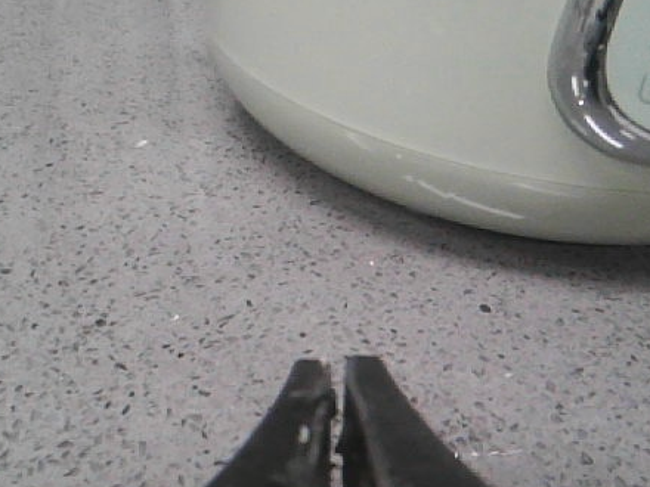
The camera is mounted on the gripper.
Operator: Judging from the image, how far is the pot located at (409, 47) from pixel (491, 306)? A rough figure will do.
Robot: The distance of the pot located at (409, 47) from pixel (491, 306) is about 3 inches.
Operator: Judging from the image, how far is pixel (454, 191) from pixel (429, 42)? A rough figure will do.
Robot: The distance of pixel (454, 191) from pixel (429, 42) is about 2 inches.
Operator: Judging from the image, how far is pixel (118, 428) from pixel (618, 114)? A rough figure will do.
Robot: The distance of pixel (118, 428) from pixel (618, 114) is about 5 inches.
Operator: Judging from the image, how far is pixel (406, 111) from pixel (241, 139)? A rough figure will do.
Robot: The distance of pixel (406, 111) from pixel (241, 139) is about 4 inches.
